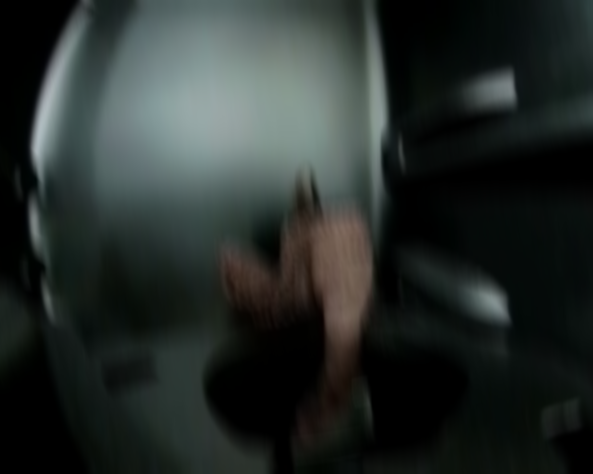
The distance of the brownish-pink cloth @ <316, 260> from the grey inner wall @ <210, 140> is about 9.5 centimetres.
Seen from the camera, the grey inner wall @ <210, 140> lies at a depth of 11.4 centimetres.
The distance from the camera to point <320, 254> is 10.6 centimetres.
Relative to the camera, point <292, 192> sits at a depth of 12.1 centimetres.
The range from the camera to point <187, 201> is 12.2 centimetres.
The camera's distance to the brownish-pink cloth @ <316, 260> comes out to 10.5 centimetres.
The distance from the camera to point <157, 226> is 12.6 centimetres.
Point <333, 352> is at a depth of 10.2 centimetres.
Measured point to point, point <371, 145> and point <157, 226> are 15.0 centimetres apart.
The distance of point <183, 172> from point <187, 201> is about 1.8 centimetres.
